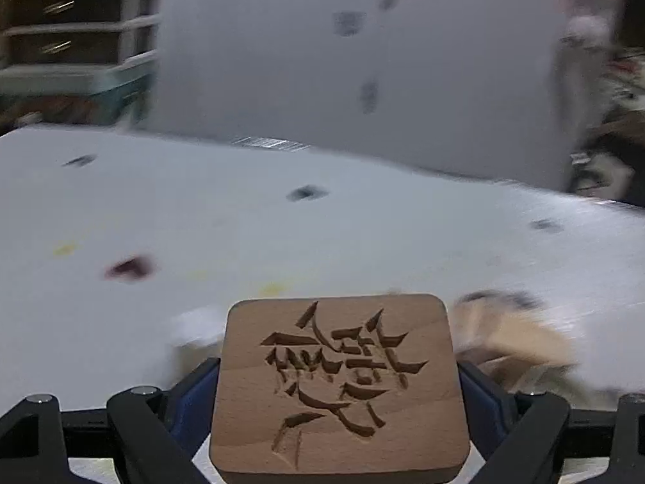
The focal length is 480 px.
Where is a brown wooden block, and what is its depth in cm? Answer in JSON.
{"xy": [334, 392], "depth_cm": 11.8}
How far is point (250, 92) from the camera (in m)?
1.11
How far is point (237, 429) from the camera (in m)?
0.11
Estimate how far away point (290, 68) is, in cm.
107.8
